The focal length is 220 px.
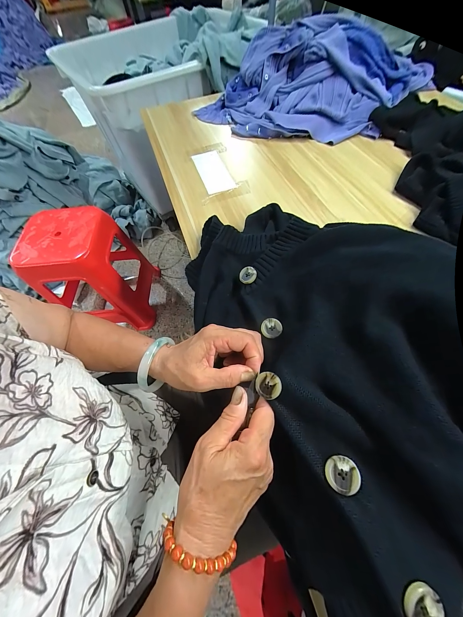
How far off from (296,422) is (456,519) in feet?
0.384

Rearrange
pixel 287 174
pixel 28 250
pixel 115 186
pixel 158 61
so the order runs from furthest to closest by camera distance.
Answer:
pixel 115 186, pixel 158 61, pixel 28 250, pixel 287 174

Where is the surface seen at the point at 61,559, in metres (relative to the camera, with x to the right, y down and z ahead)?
(-0.133, 0.197, 0.169)

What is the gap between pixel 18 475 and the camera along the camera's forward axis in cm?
15.3

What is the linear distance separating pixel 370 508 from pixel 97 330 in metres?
0.349

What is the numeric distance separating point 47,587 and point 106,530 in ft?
0.202

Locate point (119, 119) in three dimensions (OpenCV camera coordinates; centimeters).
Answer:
(-45.5, -76.9, 87.8)

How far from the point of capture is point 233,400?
21.7 cm

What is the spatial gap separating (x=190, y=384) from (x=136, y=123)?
1087 millimetres

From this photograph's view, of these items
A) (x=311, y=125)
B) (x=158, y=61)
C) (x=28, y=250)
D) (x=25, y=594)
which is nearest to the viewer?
(x=25, y=594)

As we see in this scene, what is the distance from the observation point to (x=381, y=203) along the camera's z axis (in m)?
0.520

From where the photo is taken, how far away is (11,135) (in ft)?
3.510

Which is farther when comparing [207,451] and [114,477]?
[114,477]

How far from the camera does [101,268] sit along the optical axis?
0.855m

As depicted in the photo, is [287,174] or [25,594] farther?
[287,174]

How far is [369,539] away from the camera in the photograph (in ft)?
0.525

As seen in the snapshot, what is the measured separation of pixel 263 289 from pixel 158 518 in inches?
13.83

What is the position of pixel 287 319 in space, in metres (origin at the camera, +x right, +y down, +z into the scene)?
(0.069, 0.013, 0.268)

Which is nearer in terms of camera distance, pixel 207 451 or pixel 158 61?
pixel 207 451

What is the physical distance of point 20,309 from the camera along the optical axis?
22.3cm

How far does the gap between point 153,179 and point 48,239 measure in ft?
1.747

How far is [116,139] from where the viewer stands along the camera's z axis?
1044 mm

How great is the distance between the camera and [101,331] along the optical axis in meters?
0.300
